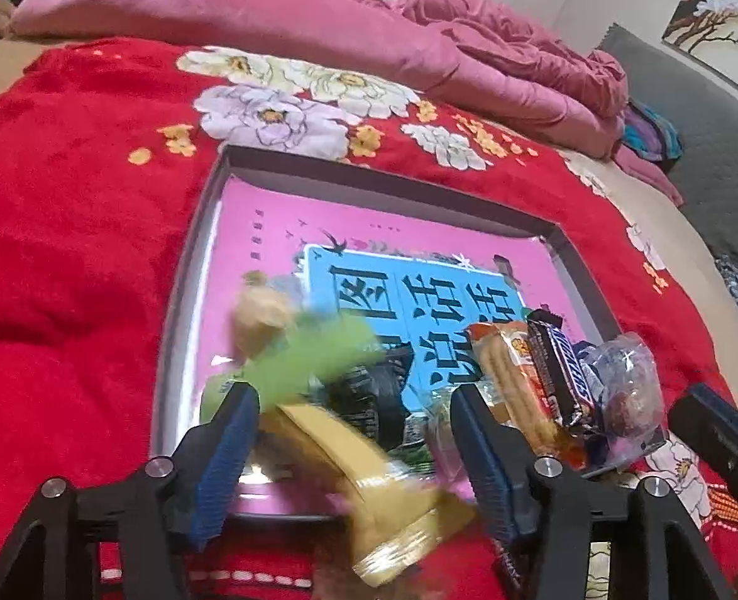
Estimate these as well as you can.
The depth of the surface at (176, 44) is 0.407 m.
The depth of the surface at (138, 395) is 0.148 m.
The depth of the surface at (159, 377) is 0.129 m.
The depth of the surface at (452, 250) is 0.296 m.
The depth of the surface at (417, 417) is 0.168 m.
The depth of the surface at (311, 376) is 0.149 m.
